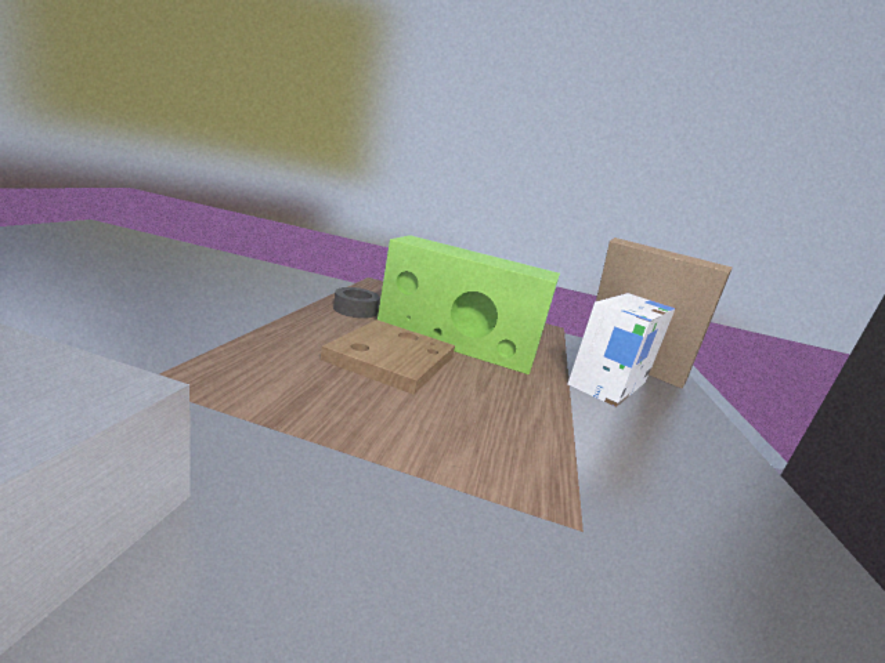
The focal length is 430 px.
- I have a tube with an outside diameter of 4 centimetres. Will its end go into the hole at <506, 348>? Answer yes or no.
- no
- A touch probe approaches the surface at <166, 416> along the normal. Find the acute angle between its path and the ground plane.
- roughly 0 deg
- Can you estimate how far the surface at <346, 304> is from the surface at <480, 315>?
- roughly 14 centimetres
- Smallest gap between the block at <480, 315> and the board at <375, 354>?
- roughly 1 centimetre
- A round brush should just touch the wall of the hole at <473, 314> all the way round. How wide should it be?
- roughly 5 centimetres
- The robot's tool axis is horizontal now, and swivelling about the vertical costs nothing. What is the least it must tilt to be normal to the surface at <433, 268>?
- roughly 0 deg
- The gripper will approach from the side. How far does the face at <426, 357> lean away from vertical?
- roughly 87 deg
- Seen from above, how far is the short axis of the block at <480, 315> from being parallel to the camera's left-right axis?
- roughly 76 deg
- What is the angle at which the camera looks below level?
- roughly 20 deg
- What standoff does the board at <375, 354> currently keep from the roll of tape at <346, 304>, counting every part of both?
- roughly 4 centimetres
